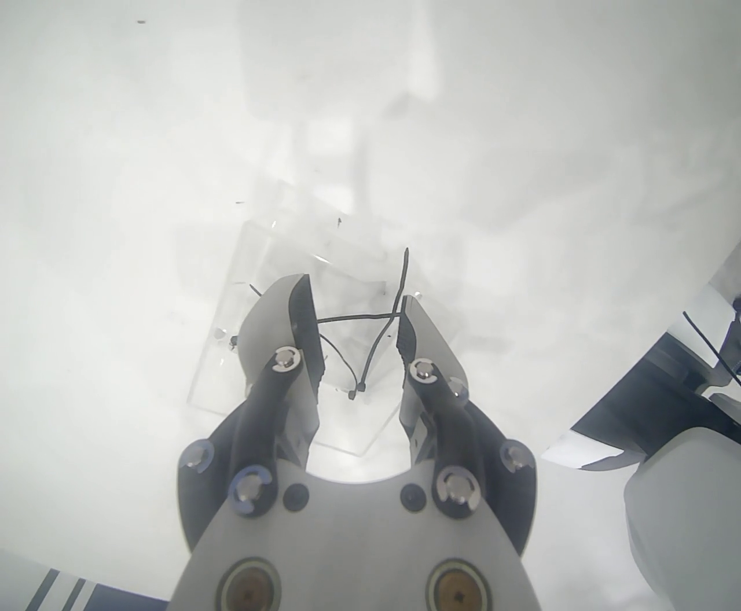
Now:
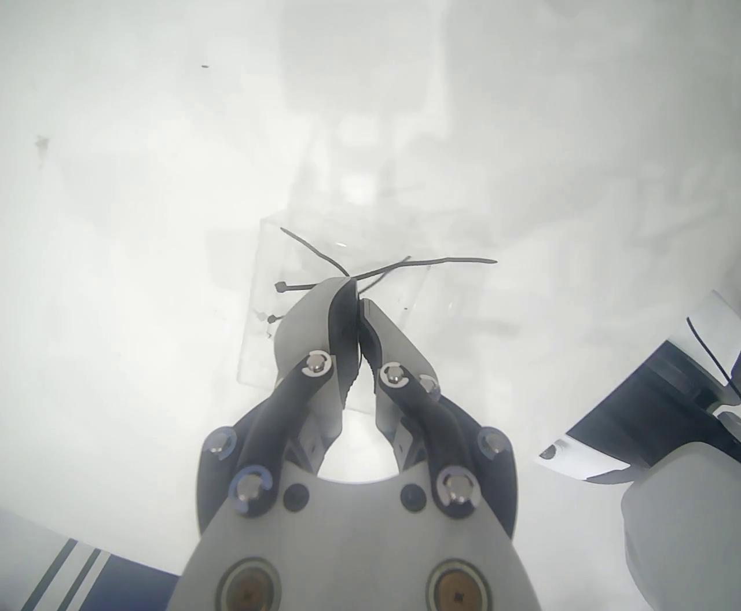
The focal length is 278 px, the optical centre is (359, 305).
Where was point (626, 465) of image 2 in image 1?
[620, 451]
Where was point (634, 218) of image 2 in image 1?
[637, 193]
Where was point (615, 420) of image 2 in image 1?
[608, 407]
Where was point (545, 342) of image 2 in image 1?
[547, 332]
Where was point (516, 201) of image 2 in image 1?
[513, 176]
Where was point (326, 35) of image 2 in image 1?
out of view
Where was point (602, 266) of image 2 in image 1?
[606, 247]
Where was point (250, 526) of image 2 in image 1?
on the gripper
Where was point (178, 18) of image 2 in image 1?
out of view
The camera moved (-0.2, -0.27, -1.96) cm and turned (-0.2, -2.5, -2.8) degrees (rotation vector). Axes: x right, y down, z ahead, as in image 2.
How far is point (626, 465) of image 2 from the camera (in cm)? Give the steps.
Same point in image 1: (620, 451)
Lens distortion: too large to triangulate
Estimated depth ~ 70.9 cm
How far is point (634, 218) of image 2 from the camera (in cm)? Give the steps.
Same point in image 1: (637, 193)
Lens distortion: too large to triangulate
Estimated depth ~ 15.1 cm
